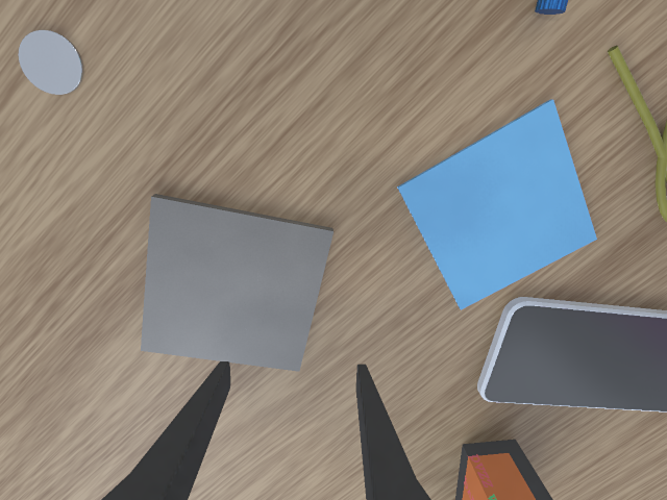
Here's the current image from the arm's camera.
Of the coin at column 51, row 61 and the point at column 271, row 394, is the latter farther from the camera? Yes
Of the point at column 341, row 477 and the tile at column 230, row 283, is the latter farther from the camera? No
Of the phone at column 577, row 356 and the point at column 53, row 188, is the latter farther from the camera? No
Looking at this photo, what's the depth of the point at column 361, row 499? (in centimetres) 28.6 centimetres
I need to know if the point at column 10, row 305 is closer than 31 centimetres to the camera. Yes
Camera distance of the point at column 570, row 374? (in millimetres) 248 millimetres
